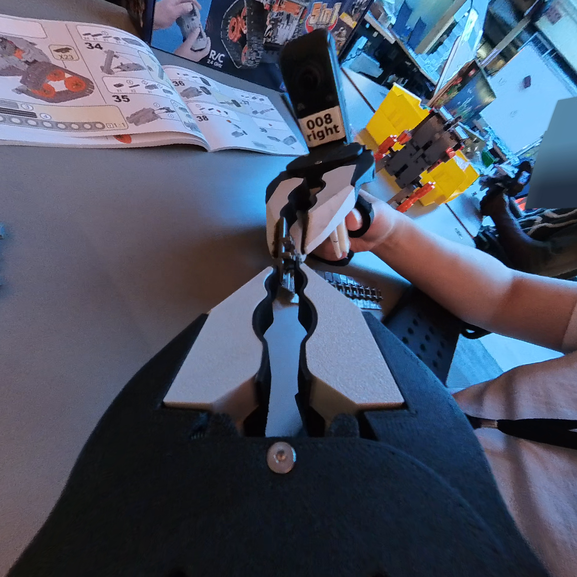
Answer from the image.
Could you estimate how far pixel <518, 170> is from the camera? Write numbers in words.
Answer:
One thousand three millimetres.
farther from camera: pixel <121, 411> than pixel <180, 12>?
Answer:
No.
Not the pixel distance, the real one: how far is pixel <51, 20> from pixel <180, 12>? Write numbers in words.
Answer:
One hundred twenty-nine millimetres.
What's the length of the vector from pixel <456, 558> to pixel <121, 411>? Write numbers in words.
Answer:
Seventy-five millimetres.
